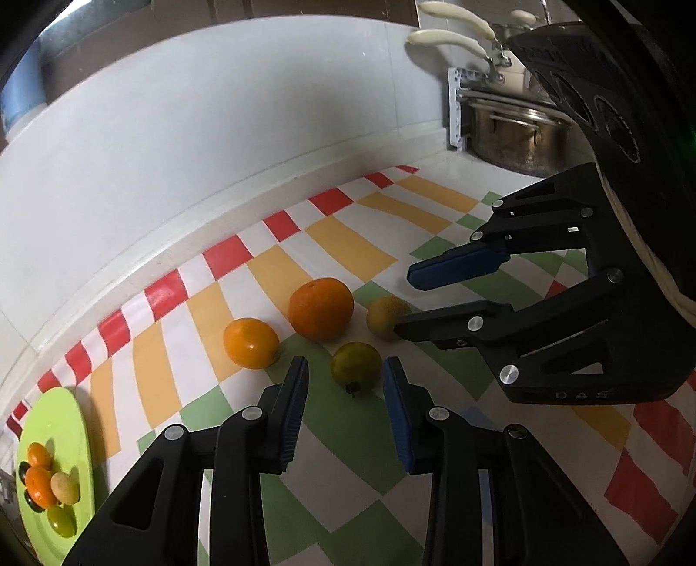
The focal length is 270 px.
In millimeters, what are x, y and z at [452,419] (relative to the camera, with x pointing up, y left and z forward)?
(-38, -33, 71)

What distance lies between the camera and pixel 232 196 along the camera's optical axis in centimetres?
25.2

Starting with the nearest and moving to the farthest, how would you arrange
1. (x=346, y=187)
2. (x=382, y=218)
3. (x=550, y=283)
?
(x=550, y=283) → (x=382, y=218) → (x=346, y=187)

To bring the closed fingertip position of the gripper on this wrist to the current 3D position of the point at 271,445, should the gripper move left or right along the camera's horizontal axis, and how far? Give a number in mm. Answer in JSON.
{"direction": "left", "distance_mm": 21}

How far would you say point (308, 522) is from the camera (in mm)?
93

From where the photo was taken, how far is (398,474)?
0.350ft

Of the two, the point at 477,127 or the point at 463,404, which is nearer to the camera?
the point at 463,404

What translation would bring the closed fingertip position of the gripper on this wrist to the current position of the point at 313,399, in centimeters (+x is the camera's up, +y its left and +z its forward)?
(-2.4, 1.8, 1.2)

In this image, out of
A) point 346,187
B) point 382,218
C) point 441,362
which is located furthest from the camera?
point 346,187

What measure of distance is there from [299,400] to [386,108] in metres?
0.395

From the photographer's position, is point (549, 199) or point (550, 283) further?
point (550, 283)

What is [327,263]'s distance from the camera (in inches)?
8.94

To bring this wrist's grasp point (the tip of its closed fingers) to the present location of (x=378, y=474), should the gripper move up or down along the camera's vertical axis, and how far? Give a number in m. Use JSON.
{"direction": "down", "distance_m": 0.052}

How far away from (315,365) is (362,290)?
0.068 metres

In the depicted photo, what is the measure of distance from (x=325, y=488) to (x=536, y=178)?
19.07 inches

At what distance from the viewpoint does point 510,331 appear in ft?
0.263

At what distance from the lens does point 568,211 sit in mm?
88

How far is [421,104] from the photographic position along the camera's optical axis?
1.165 feet

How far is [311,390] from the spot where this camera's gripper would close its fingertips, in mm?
32

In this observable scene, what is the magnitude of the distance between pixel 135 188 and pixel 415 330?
26.6 centimetres

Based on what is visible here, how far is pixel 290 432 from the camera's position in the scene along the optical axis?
74mm

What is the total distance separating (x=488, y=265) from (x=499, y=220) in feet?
0.081

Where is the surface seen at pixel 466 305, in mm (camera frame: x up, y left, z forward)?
(-4, -52, 105)

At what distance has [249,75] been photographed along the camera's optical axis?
0.621 ft

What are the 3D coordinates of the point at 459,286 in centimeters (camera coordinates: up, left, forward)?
(0.7, -8.6, 18.7)

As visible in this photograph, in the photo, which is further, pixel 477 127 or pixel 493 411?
pixel 477 127

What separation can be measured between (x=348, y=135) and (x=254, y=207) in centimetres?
16.2
